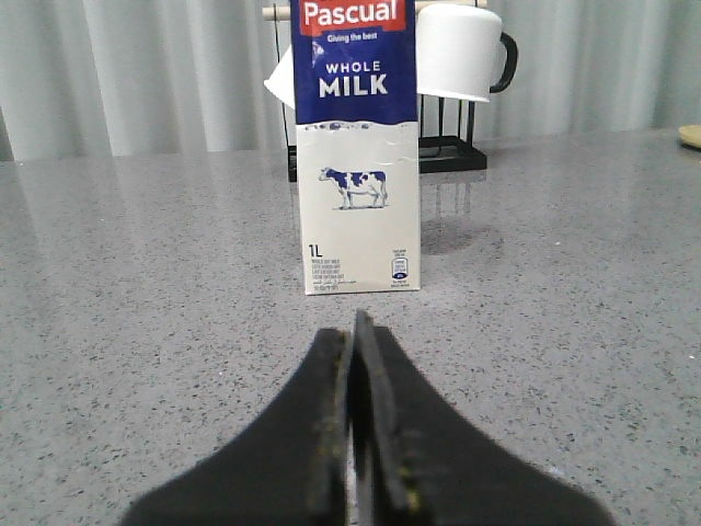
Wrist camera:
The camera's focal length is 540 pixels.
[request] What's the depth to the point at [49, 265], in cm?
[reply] Somewhere near 41.0 centimetres.
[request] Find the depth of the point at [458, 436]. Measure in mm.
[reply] Around 74 millimetres.
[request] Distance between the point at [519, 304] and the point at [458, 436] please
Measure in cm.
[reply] About 26.6 centimetres, straight-line.
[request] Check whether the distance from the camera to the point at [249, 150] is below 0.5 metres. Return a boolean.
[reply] False
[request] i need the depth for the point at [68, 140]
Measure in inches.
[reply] Around 30.5 inches.
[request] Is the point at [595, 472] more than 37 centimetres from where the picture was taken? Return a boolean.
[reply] False
